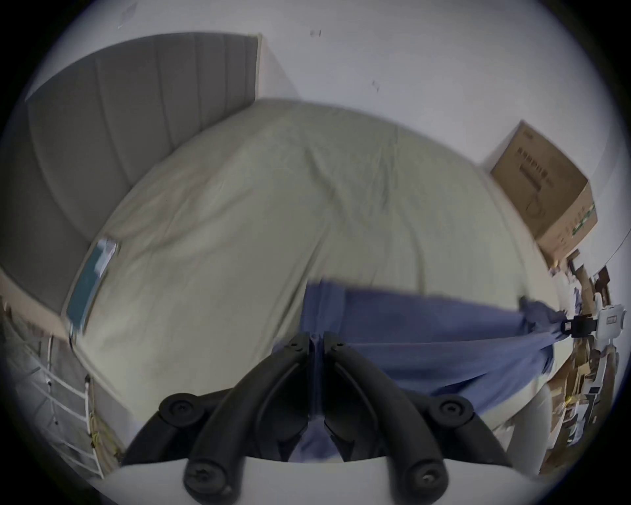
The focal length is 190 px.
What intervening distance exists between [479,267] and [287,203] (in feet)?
1.264

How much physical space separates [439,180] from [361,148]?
252 millimetres

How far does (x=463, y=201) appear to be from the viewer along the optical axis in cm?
41.3

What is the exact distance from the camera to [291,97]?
2.437ft

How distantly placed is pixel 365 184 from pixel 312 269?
0.222 meters

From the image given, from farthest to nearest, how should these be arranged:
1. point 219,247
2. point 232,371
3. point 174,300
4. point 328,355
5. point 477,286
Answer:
point 477,286 > point 219,247 > point 174,300 > point 232,371 > point 328,355

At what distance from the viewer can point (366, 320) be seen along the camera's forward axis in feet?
0.584

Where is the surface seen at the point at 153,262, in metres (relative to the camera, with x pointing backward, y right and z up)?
(-0.188, -0.217, -0.012)

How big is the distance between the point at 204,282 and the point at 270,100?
93.4cm

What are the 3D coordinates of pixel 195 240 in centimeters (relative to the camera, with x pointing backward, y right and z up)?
(-21.9, -16.2, 1.8)

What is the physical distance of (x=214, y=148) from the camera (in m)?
0.362

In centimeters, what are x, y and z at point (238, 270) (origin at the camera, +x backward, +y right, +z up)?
(-20.6, -9.1, -2.0)

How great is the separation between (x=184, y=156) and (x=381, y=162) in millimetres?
488

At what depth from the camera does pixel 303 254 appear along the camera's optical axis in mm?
234

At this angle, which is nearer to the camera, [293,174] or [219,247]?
[219,247]

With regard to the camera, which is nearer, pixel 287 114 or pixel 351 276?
pixel 351 276

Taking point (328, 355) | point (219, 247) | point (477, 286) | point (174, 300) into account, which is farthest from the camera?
point (477, 286)

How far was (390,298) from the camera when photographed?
201mm

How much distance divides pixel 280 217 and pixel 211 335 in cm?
17.8

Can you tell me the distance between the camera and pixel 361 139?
1.602 ft

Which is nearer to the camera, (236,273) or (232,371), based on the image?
(232,371)

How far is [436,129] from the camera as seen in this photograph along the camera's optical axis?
0.739 metres

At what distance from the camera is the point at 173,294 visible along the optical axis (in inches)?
6.80
